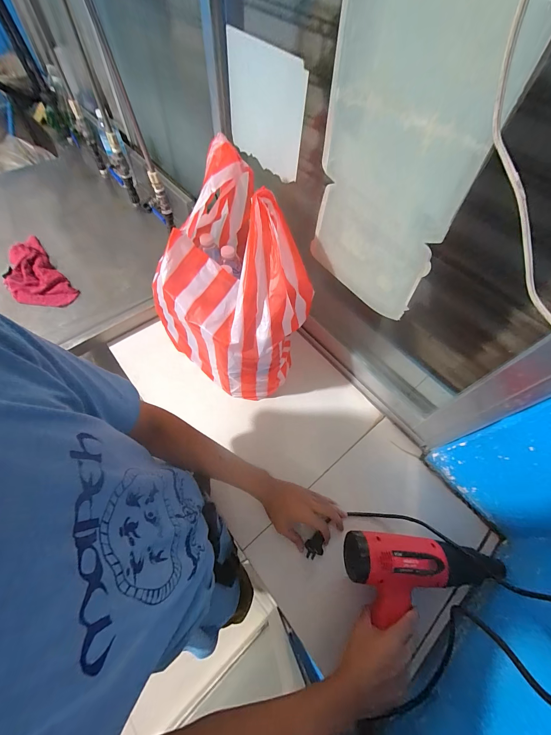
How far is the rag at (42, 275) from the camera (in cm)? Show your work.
Endpoints: (12, 245), (61, 307)
Actual span ~ 21.8 cm
Span in pixels = sqrt((61 - 12)**2 + (307 - 245)**2) = 79 px
Focal length ~ 280 px
Distance = focal length * actual span / span in pixels = 280 * 21.8 / 79 = 77.3 cm
